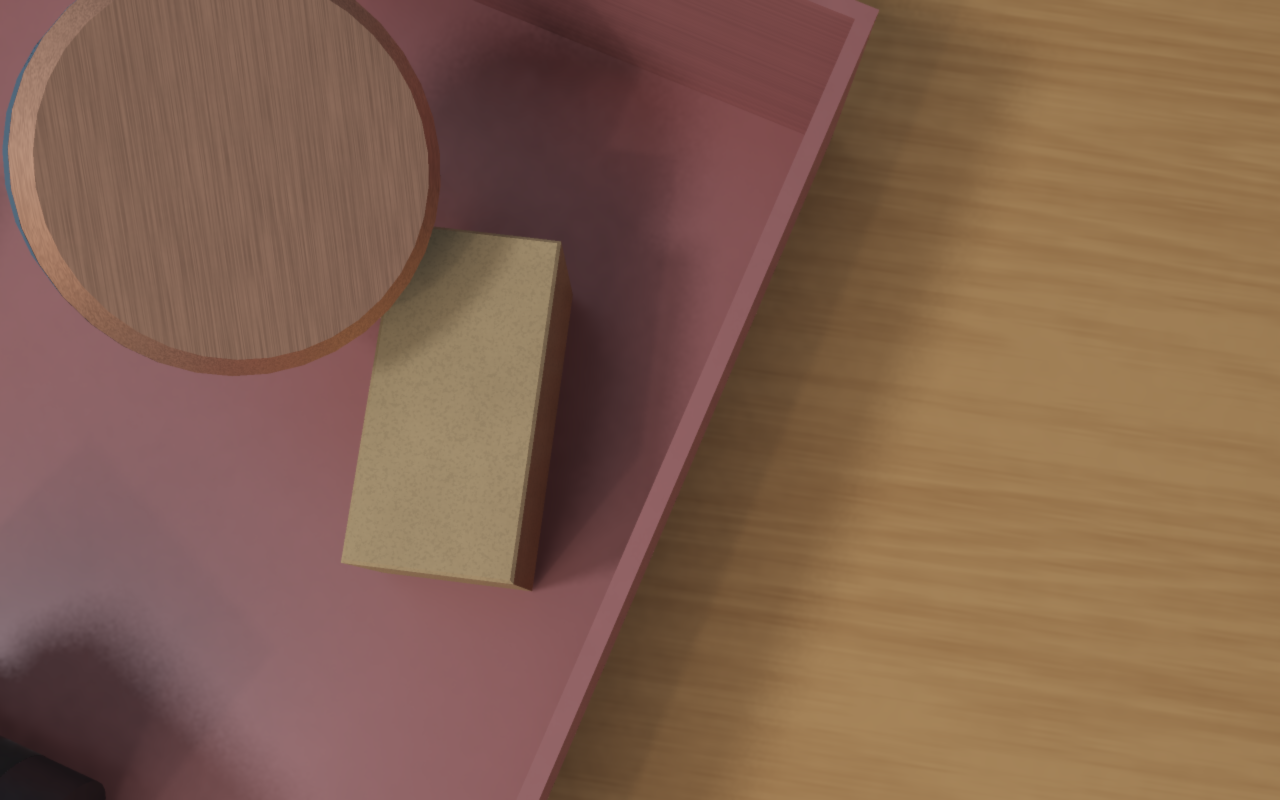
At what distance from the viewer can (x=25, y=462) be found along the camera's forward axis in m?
0.349

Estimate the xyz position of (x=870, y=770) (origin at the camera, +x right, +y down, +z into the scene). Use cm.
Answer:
(6.0, 9.6, 33.7)

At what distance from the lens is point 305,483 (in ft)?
1.141

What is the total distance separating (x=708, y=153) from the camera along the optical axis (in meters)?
0.364

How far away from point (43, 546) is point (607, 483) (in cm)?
15.0

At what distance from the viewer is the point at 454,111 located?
1.201 feet

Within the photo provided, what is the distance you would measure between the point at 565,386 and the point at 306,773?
0.120 metres

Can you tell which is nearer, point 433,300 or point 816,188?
point 433,300

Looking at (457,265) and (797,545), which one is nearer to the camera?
(457,265)

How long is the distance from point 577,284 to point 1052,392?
132 millimetres

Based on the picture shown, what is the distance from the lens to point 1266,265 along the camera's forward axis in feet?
1.182

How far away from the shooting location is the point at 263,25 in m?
0.258

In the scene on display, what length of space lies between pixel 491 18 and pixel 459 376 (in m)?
0.125

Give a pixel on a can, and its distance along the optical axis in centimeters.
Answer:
(223, 175), 26.0 centimeters

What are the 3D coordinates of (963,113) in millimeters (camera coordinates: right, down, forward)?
(91, -81, 368)

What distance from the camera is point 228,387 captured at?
353 mm

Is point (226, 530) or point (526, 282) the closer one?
point (526, 282)

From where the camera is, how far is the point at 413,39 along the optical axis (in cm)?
37.0
